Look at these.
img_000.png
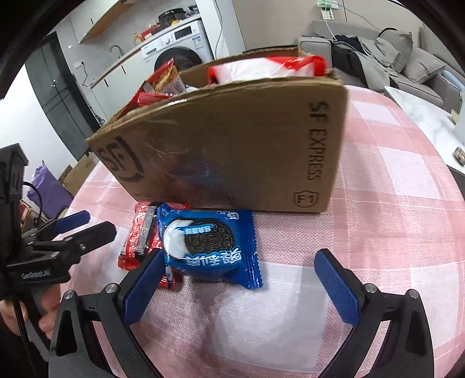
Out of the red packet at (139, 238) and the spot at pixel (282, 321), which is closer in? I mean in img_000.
spot at pixel (282, 321)
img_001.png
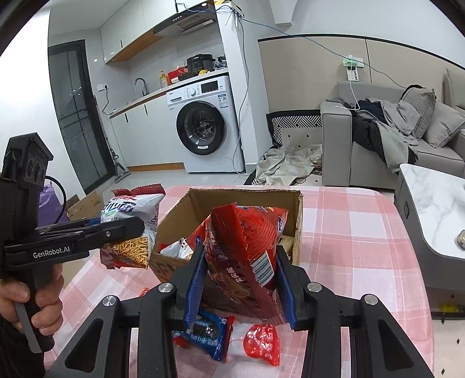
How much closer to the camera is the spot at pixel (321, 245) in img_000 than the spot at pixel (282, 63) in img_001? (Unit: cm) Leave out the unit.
167.1
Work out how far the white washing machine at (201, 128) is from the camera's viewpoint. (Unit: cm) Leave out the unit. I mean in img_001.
195.3
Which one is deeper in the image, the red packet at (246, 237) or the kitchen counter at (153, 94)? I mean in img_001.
kitchen counter
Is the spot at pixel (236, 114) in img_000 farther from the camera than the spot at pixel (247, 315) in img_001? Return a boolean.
false
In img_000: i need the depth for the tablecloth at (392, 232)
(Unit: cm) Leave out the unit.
11.1
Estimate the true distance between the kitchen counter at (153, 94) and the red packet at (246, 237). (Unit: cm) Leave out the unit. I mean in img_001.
233.2
